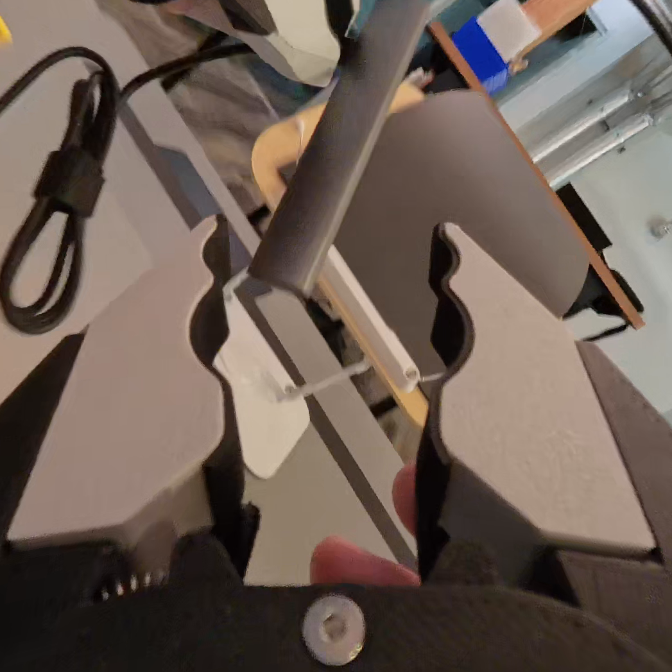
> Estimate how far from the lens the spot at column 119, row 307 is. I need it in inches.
I'd say 3.8 inches.
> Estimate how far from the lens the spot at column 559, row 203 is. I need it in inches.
I'd say 63.7 inches.
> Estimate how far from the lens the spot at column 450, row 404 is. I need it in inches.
I'd say 3.2 inches.
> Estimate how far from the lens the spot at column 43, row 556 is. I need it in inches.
I'd say 2.5 inches.
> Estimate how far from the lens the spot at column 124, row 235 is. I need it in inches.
I'd say 20.5 inches.
